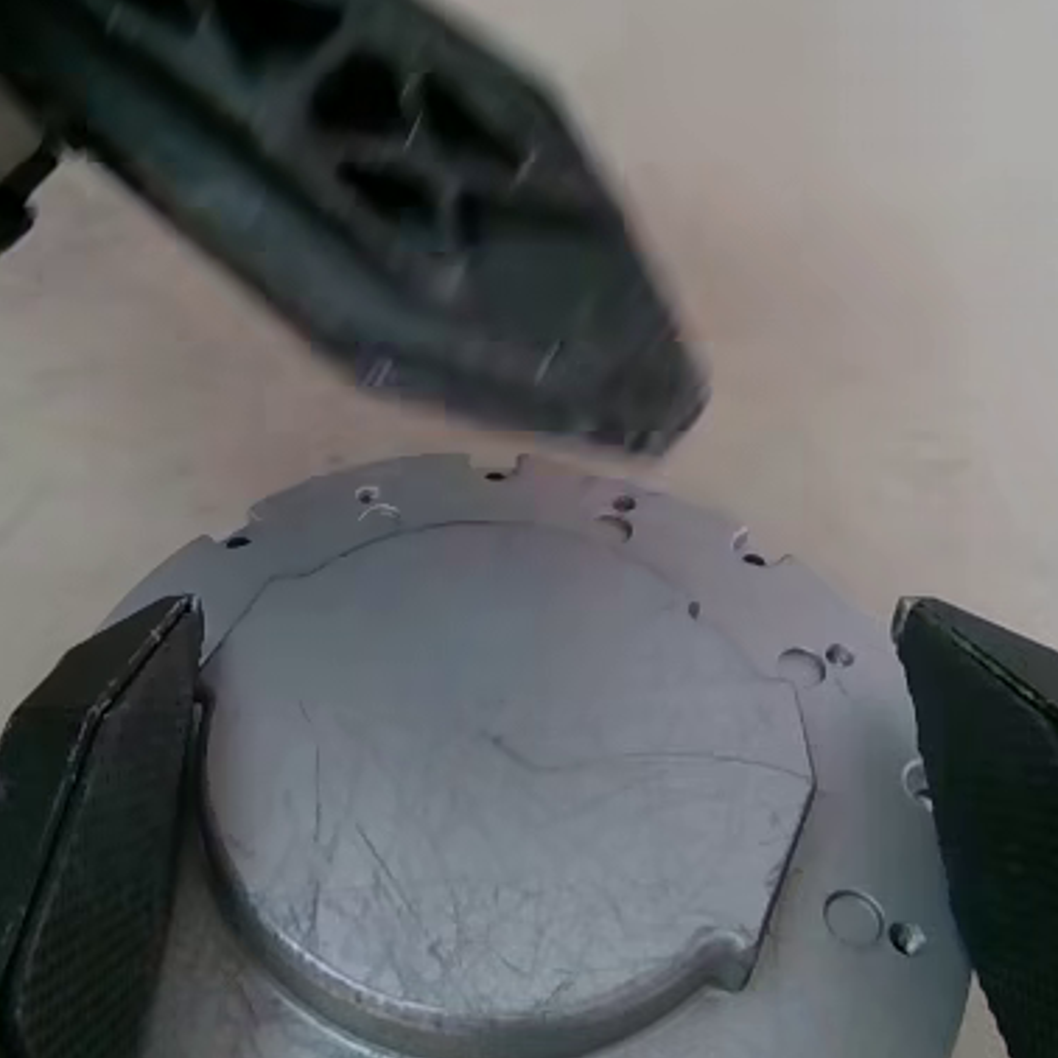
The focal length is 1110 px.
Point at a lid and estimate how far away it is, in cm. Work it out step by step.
Pixel: (499, 771)
Edge pixels: (202, 800), (930, 800)
Size in the image = 930 - 202 = 728 px
Actual size ≈ 6.2 cm
Distance = focal length × actual size / size in the image = 1110 × 6.2 / 728 = 9.5 cm
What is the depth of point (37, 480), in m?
0.173
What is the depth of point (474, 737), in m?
0.095
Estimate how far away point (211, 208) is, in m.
0.092
